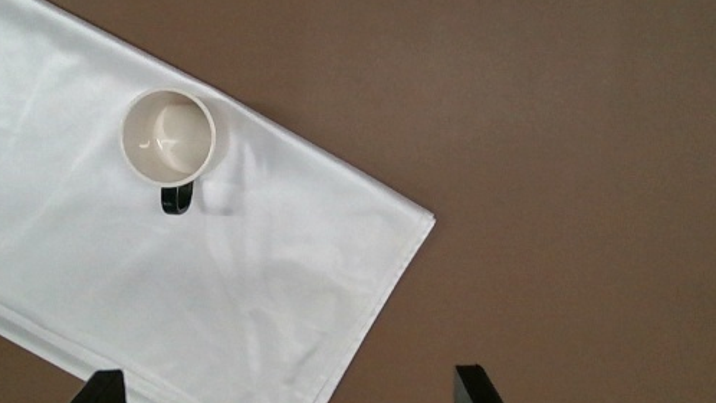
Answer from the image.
Straight-line distance, the cloth @ [39, 199] to the mug @ [170, 140]? Answer in cm. Leave out the unit. 16.4
Planning a pinch grasp on the mug: how wide is it? Answer in cm. Leave out the unit. 9.6
Distance of the mug from the lens? Answer in cm. Leave out the unit. 60.7
